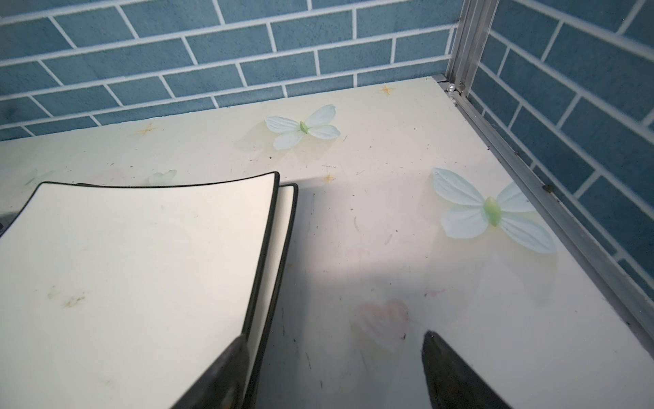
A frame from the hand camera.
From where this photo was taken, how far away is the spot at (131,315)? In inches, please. ~5.4 in
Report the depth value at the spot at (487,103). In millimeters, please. ~371 mm
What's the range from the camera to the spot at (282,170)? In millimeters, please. ~275 mm
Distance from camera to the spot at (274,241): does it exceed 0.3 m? no
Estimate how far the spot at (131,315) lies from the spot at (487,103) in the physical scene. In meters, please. ~0.492 m
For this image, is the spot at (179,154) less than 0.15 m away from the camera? no
